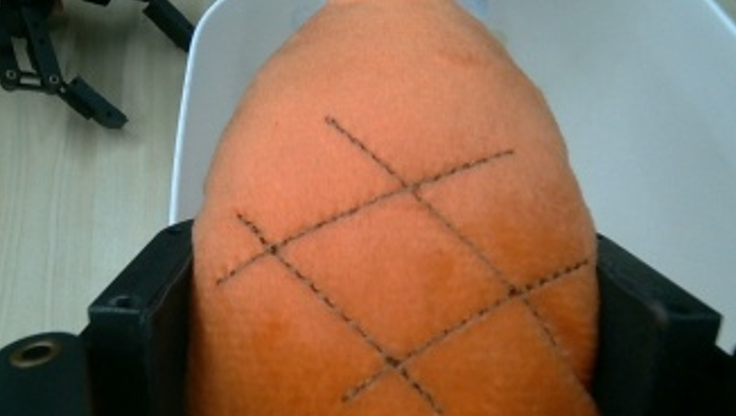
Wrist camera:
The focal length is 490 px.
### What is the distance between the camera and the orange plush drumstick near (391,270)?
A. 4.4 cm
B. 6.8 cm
B. 6.8 cm

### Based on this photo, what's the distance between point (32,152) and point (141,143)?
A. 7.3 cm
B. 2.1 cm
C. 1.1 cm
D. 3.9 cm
A. 7.3 cm

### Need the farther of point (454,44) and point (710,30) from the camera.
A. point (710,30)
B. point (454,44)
A. point (710,30)

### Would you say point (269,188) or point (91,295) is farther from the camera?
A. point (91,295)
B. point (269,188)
A. point (91,295)

